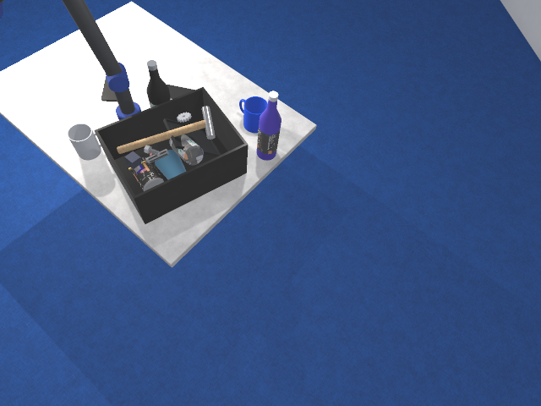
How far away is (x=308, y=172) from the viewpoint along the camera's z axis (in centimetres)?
230.9

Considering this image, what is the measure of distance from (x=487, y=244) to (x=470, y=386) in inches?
30.70

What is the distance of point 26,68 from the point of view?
62.41 inches

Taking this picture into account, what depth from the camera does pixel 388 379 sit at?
5.823 feet

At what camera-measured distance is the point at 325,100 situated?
8.570ft

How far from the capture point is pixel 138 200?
3.807 feet

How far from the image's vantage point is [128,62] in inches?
64.98

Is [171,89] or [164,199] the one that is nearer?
[164,199]

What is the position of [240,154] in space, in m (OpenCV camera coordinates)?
(-0.101, -0.163, 1.295)

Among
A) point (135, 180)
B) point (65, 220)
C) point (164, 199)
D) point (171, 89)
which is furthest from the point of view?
point (65, 220)

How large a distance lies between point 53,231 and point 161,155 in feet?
3.51

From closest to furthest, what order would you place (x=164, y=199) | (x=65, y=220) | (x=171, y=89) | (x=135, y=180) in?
1. (x=164, y=199)
2. (x=135, y=180)
3. (x=171, y=89)
4. (x=65, y=220)

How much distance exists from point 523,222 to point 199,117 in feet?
6.46

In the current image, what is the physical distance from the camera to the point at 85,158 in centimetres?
138.3

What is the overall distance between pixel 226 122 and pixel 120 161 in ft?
1.36

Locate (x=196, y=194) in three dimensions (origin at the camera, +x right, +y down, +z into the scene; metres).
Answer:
(-0.255, -0.028, 1.333)

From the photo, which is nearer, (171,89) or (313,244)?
(171,89)

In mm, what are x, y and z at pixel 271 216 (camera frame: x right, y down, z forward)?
(7, 77, 2139)

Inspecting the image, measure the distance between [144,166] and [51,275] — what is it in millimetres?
993

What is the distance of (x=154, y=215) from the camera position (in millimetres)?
1276

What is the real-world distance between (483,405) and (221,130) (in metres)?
1.68

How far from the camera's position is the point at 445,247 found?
2136 millimetres

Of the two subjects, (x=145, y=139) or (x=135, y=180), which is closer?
(x=145, y=139)
